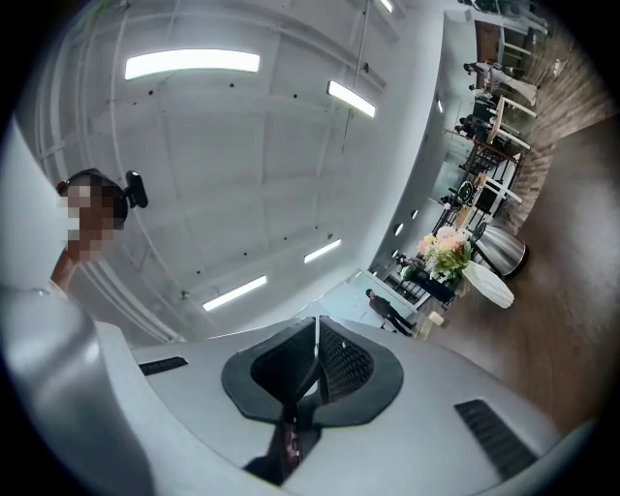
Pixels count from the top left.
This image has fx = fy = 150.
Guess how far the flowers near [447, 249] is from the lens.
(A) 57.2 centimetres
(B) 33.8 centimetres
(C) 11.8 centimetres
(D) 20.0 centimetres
B
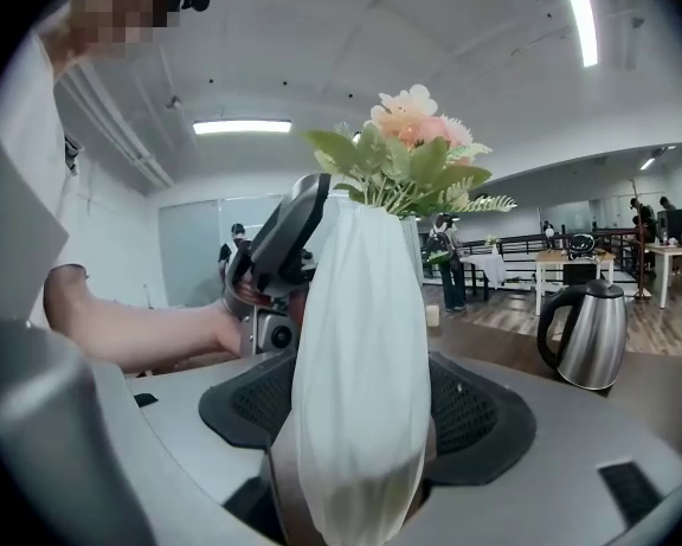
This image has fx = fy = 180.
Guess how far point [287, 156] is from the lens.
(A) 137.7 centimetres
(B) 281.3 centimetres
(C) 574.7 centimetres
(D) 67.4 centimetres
B
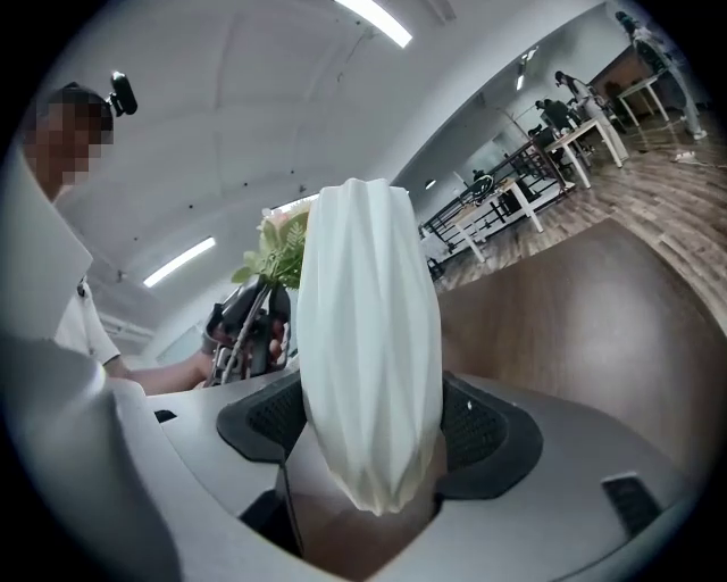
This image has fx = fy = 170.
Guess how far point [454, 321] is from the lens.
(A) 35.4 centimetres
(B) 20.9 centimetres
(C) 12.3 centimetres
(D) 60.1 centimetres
A
